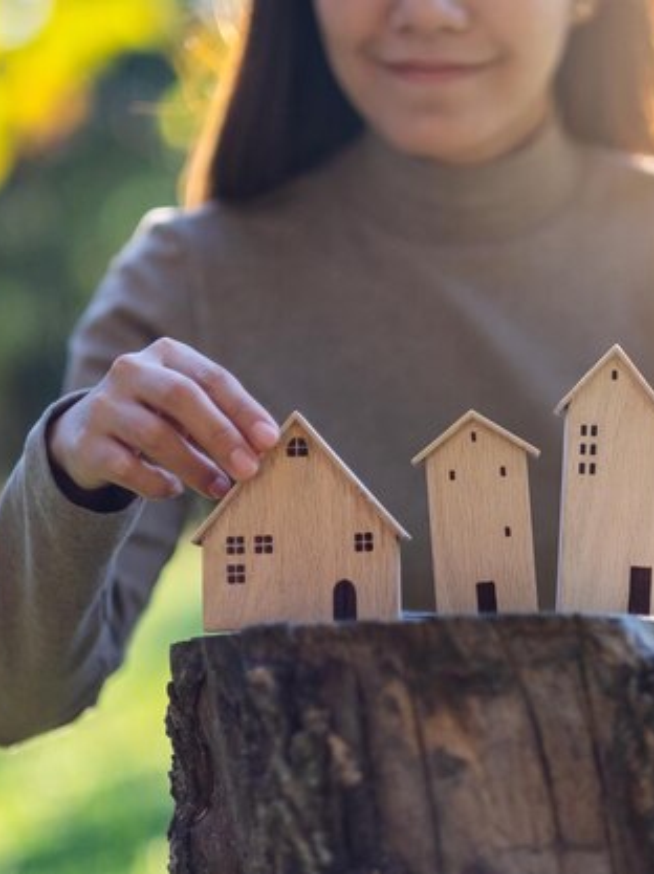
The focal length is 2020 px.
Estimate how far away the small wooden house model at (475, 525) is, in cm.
239.8
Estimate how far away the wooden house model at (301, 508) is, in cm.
236.9
